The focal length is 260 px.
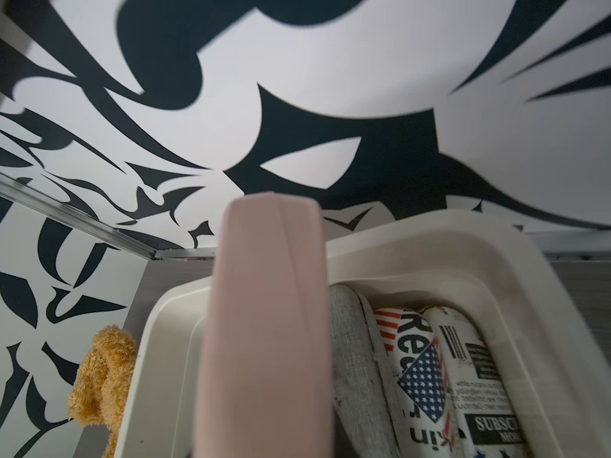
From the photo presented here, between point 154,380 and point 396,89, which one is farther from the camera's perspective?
point 154,380

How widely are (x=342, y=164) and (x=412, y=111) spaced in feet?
0.268

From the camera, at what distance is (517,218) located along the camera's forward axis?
0.304 meters

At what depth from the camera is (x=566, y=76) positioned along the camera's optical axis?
182mm

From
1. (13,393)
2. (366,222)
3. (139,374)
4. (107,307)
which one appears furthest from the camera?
(107,307)

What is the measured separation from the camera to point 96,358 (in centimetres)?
40.6

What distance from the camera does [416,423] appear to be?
0.243 feet

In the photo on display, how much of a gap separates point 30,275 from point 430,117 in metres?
0.743

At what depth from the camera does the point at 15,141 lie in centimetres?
33.2

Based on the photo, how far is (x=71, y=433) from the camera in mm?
521

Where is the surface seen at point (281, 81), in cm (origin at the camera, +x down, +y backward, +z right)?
(-11.1, -20.8, -2.1)

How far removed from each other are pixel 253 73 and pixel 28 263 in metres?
0.628

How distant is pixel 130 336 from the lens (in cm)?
39.7

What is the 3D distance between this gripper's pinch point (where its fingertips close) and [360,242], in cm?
11.4

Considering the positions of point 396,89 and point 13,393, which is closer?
point 396,89

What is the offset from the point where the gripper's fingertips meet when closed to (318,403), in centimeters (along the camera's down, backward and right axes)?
(-1.7, 4.0, 1.3)

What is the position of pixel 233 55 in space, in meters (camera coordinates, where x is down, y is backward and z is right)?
(-0.125, -0.194, -0.057)

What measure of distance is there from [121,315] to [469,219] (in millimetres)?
773

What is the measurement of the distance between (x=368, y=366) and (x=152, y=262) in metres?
0.649

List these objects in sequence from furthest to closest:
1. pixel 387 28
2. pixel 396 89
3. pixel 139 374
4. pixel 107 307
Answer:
pixel 107 307, pixel 139 374, pixel 396 89, pixel 387 28

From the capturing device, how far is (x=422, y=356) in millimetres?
192

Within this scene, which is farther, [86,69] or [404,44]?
[86,69]

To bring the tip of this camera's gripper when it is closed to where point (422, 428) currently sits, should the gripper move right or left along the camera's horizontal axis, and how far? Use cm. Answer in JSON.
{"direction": "right", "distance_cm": 4.1}

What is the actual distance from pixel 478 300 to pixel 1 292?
0.759 metres

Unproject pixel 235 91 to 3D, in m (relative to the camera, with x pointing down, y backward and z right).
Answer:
(-0.113, -0.222, -0.063)

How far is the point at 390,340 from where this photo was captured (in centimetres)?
20.4

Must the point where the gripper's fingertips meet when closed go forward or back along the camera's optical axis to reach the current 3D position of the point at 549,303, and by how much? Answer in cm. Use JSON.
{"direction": "forward", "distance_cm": 3.4}
